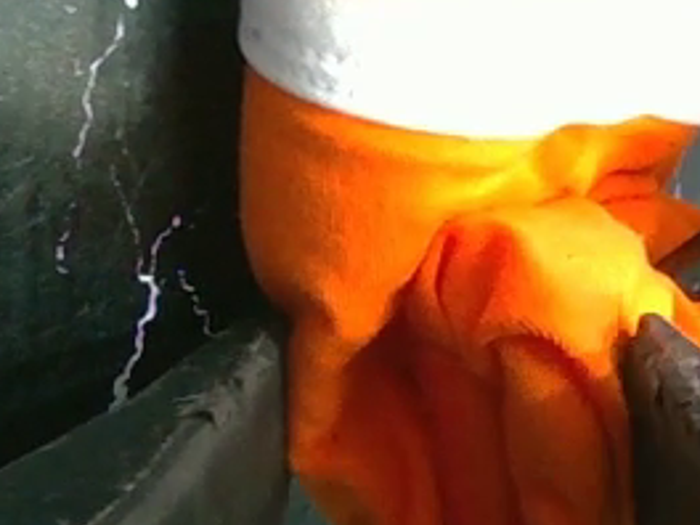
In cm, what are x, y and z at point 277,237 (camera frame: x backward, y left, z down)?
(-13.1, 0.8, -0.3)

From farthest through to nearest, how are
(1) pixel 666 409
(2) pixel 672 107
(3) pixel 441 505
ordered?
(2) pixel 672 107 → (3) pixel 441 505 → (1) pixel 666 409

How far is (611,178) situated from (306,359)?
0.183ft

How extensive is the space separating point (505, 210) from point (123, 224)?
0.044m

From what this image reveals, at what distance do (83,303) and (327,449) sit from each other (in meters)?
0.033

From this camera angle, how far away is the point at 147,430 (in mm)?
103

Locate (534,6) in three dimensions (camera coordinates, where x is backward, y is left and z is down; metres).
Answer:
(-0.132, -0.022, -0.030)

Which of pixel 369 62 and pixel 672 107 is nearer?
pixel 369 62

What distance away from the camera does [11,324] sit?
12.2cm

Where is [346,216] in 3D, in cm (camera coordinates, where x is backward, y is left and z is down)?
(-12.7, 0.0, -0.5)

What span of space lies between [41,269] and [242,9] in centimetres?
3.5

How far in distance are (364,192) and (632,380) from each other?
37 mm

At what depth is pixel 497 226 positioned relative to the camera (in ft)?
0.436

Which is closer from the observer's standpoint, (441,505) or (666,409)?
(666,409)

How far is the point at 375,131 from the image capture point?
0.124 m

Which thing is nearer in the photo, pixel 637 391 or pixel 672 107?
pixel 637 391

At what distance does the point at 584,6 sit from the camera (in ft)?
0.462

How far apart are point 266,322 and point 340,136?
28 mm

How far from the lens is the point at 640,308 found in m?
0.137

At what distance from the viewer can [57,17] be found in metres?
0.114

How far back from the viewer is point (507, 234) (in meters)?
0.132

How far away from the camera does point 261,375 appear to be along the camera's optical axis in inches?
5.02

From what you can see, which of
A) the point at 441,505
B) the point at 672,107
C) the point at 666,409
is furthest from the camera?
the point at 672,107
